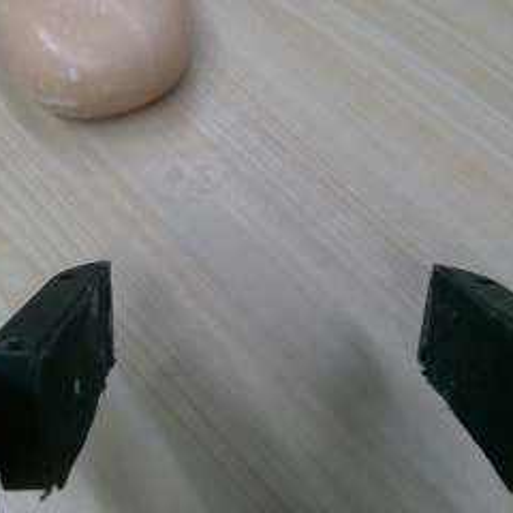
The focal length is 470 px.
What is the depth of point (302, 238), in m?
0.132
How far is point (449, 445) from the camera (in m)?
0.115
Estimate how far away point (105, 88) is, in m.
0.126
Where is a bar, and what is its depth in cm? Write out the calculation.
Pixel: (90, 52)
Endpoints: (3, 59), (189, 59)
Size in the image = 189 - 3 = 186 px
True size ~ 5.2 cm
Depth = focal length * true size / size in the image = 470 * 5.2 / 186 = 13.1 cm
